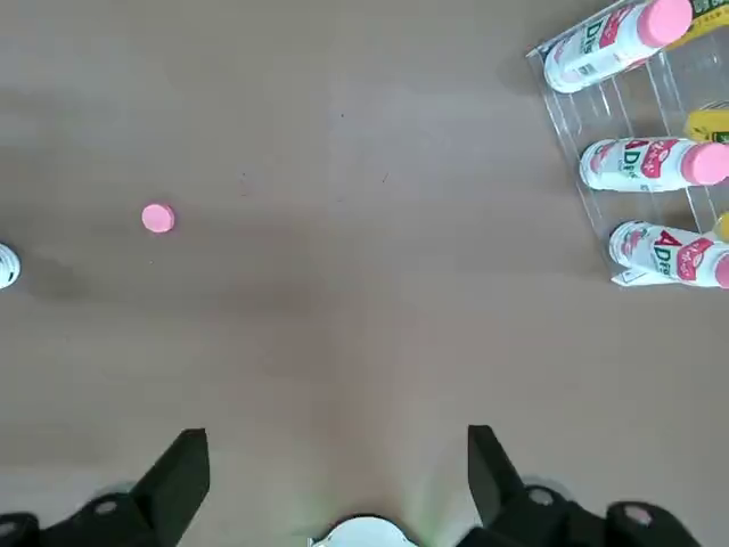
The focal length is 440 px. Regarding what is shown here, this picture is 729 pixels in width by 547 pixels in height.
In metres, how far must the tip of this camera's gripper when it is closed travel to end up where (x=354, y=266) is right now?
0.478

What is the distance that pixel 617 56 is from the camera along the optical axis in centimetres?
43.3

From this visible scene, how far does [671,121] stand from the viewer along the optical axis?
518 mm

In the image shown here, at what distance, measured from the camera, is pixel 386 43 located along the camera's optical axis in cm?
55.9

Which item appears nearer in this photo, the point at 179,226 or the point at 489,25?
the point at 489,25

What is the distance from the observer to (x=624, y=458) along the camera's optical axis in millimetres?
721

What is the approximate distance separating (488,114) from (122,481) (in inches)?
30.96

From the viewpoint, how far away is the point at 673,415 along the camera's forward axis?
704 mm

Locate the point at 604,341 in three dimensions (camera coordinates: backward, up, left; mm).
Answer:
(-670, -101, -364)

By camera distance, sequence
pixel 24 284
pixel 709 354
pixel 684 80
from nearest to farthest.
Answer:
pixel 684 80 < pixel 24 284 < pixel 709 354

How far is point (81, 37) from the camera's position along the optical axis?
54.6cm

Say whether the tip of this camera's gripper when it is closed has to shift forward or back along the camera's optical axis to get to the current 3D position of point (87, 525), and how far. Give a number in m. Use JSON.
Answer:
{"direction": "back", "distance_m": 0.065}

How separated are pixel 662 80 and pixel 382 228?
1.276 feet

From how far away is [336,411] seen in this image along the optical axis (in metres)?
0.684

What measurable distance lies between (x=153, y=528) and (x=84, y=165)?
24.21 inches

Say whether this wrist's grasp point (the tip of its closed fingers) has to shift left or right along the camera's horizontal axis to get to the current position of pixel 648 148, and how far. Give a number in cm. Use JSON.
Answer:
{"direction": "right", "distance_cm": 31.5}

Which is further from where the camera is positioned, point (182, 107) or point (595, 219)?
point (595, 219)

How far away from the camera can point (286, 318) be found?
64.5 cm

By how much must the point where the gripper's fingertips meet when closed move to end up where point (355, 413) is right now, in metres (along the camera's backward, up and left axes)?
(-0.530, -0.160, 0.007)

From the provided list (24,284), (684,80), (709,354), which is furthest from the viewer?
(709,354)

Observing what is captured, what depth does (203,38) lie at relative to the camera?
0.551m

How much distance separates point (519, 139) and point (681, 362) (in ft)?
1.436

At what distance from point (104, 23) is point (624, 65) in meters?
0.604

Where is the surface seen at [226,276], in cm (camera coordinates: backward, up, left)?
(-62.6, -0.1, 19.9)

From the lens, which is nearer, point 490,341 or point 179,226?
point 179,226

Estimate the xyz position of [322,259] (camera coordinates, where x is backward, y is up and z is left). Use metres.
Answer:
(-0.625, 0.023, 0.061)

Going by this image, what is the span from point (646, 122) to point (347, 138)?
40.3 cm
